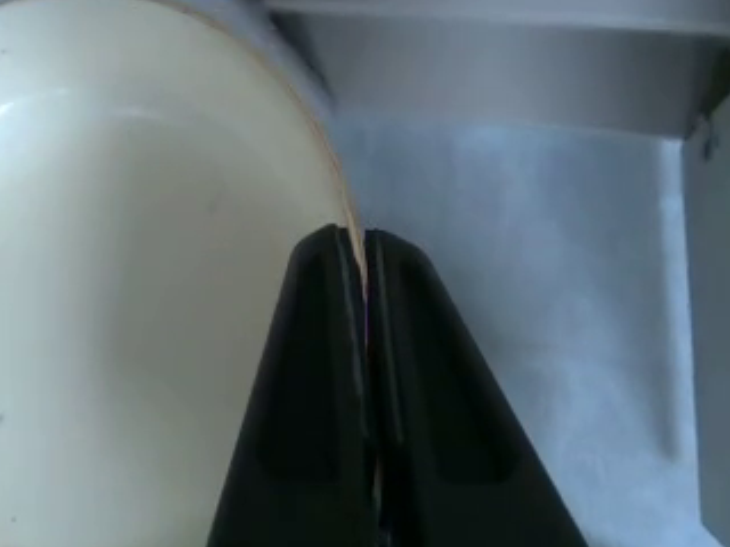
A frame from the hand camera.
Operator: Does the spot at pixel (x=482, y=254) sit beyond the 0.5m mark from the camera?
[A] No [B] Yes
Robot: [B] Yes
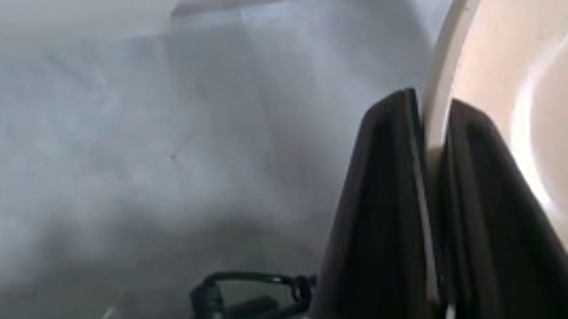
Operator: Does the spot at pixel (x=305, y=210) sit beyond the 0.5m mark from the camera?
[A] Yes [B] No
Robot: [A] Yes
